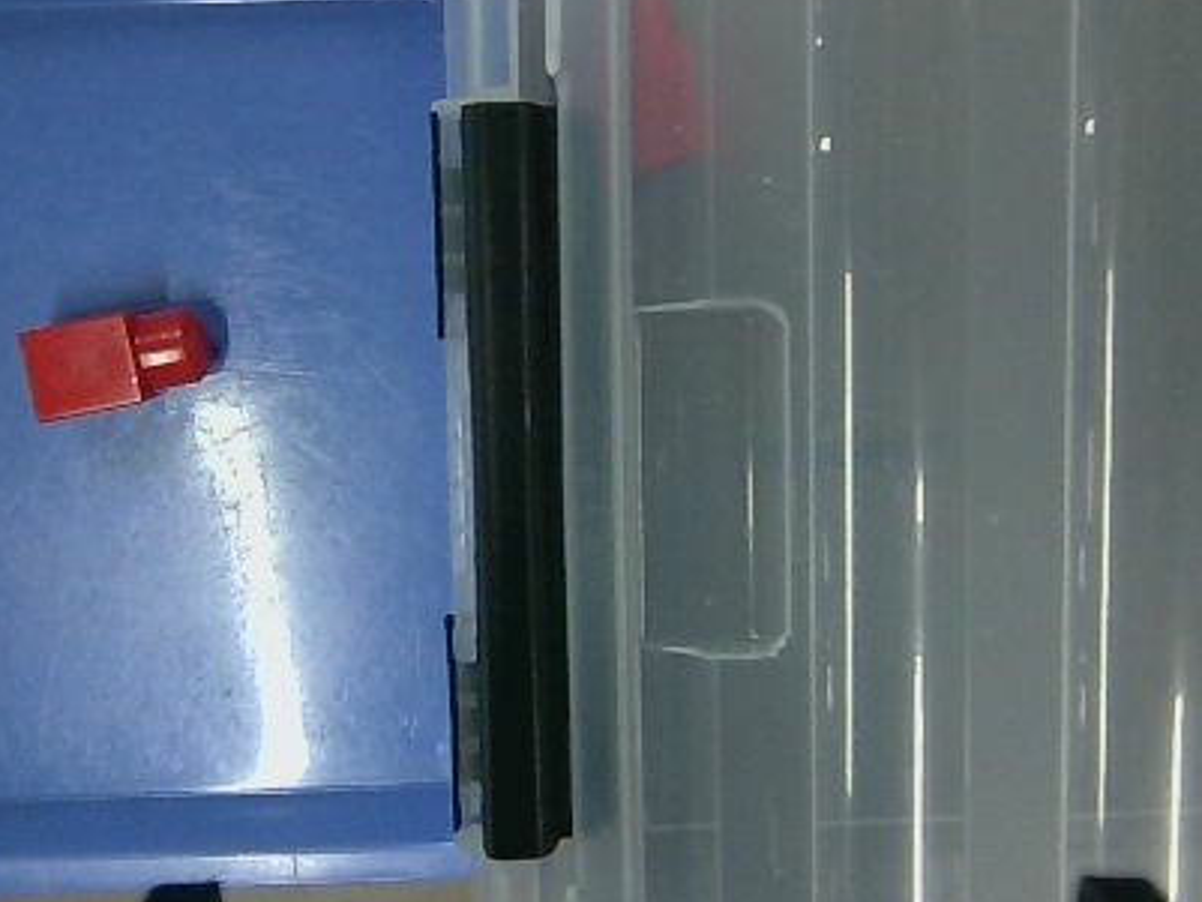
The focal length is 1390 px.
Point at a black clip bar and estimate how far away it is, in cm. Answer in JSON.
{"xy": [508, 483], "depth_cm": 32.0}
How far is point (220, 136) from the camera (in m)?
0.480
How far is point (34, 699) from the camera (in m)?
0.497
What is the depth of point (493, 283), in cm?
31.7
